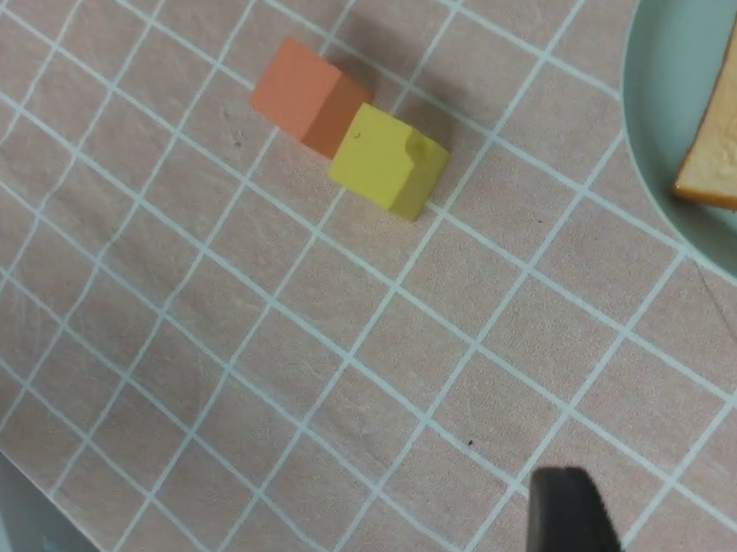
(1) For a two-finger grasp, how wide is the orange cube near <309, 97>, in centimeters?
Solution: Approx. 5 cm
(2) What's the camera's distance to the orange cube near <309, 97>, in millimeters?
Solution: Approx. 360 mm
